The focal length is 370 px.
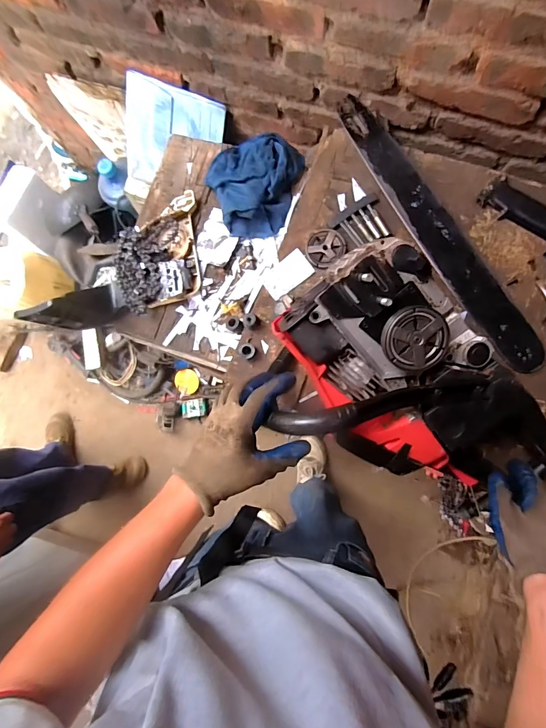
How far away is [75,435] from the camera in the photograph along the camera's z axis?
150.7cm

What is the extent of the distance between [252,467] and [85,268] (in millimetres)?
1286

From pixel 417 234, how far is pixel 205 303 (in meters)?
0.364

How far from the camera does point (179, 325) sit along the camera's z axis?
62.6cm

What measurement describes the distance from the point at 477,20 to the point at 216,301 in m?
0.579

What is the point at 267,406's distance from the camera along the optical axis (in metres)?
0.398

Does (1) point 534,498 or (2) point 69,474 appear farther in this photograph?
(2) point 69,474

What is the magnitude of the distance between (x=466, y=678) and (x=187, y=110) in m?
1.863

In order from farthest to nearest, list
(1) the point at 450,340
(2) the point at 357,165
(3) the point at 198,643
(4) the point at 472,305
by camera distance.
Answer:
(2) the point at 357,165
(4) the point at 472,305
(1) the point at 450,340
(3) the point at 198,643

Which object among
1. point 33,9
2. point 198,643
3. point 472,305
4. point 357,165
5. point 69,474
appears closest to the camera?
point 198,643

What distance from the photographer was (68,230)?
1342 mm

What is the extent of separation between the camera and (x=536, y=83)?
601 millimetres

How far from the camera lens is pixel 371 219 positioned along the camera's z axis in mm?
597

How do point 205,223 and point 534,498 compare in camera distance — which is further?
point 205,223

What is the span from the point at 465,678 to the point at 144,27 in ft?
6.498

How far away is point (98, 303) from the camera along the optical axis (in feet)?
2.049

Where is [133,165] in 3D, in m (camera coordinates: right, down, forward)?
(-0.399, -0.568, 1.050)

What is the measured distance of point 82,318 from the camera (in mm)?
595

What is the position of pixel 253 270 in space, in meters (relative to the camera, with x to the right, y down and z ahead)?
(-0.032, -0.159, 0.623)

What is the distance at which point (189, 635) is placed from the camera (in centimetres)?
31.8

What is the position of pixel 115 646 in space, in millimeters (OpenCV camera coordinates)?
(-150, 269, 350)

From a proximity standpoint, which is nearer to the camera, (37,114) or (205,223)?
(205,223)

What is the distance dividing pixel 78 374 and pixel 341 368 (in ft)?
4.595
